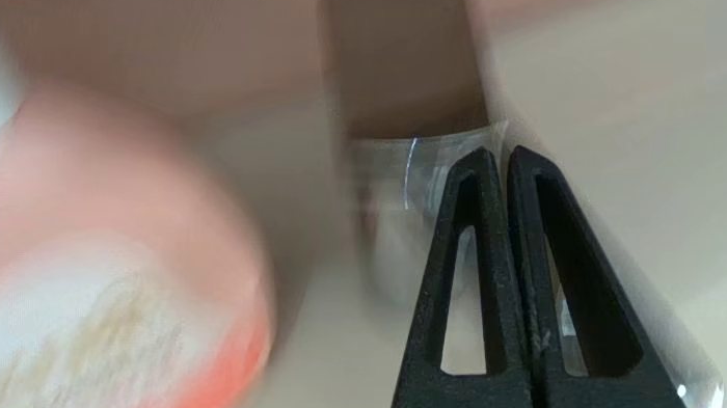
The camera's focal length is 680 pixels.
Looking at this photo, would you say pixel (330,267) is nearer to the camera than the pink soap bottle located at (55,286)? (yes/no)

No

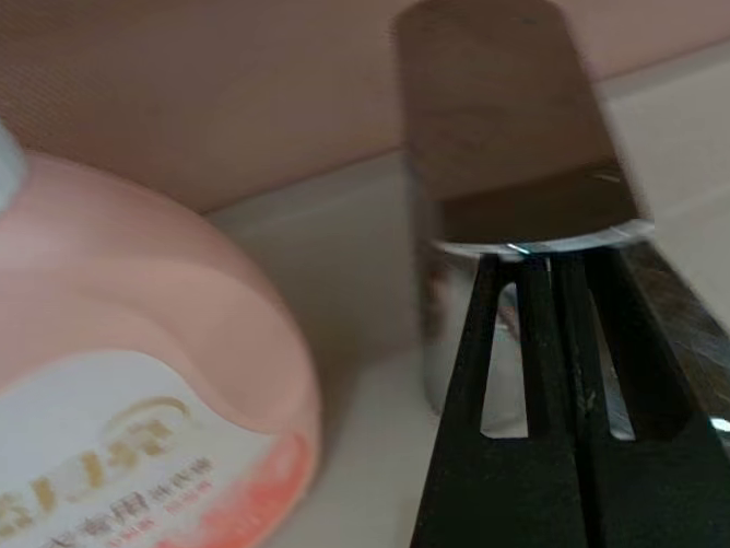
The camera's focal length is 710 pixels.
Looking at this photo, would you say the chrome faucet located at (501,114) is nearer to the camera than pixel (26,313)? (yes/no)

Yes

